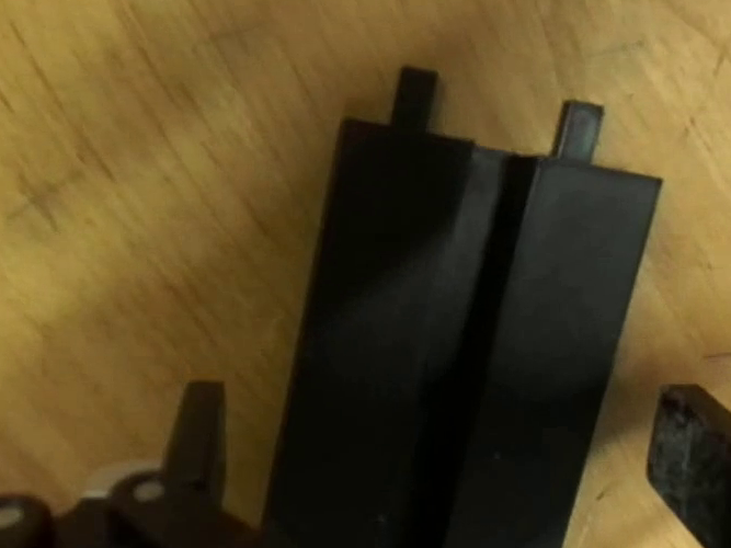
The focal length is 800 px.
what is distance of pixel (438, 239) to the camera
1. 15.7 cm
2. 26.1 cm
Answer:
1. 15.7 cm
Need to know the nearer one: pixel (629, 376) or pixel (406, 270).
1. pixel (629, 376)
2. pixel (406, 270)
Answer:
2. pixel (406, 270)
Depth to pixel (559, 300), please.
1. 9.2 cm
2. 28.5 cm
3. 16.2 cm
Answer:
3. 16.2 cm
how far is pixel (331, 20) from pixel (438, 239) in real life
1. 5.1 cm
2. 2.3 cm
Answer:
1. 5.1 cm
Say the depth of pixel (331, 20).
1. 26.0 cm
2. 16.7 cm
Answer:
2. 16.7 cm
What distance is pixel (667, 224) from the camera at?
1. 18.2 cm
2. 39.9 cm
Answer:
1. 18.2 cm
